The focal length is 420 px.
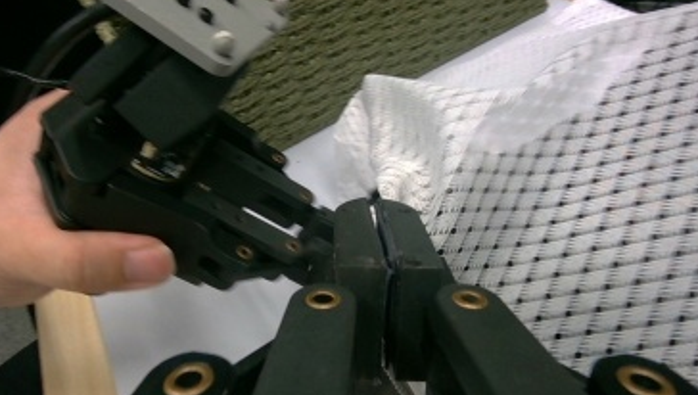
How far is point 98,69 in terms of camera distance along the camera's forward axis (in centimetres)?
12.0

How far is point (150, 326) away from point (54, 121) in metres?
0.163

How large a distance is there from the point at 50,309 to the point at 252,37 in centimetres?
27.2

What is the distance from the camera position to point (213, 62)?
0.342 ft

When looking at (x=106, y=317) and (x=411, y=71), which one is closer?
(x=106, y=317)

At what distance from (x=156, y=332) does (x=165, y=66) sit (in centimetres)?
19.0

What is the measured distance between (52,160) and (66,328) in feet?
0.613

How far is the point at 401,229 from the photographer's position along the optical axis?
95 mm

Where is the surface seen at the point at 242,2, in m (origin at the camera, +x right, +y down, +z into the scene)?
(-0.033, -0.060, 0.129)

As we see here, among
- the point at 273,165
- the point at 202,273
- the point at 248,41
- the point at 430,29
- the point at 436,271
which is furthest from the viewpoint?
the point at 430,29

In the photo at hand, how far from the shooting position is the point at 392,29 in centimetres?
33.2

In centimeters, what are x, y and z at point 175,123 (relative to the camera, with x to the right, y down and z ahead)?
(-5.3, -2.2, 12.5)

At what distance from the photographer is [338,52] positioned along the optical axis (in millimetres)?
316

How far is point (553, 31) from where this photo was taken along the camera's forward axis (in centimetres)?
38.9

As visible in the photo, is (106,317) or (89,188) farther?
(106,317)

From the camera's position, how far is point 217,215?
0.146m

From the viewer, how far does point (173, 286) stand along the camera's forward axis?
26.8 centimetres

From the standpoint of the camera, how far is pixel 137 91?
0.393 feet

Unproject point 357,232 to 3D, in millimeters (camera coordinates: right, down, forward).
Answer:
(2, 8, 95)

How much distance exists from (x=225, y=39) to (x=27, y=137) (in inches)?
3.91

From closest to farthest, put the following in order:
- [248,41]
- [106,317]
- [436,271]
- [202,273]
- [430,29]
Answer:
[436,271]
[248,41]
[202,273]
[106,317]
[430,29]

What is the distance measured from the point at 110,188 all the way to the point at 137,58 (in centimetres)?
4.0

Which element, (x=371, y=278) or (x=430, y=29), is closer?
(x=371, y=278)
